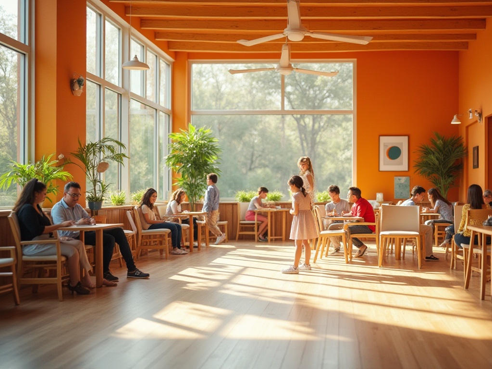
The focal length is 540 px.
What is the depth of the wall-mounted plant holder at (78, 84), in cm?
752.7
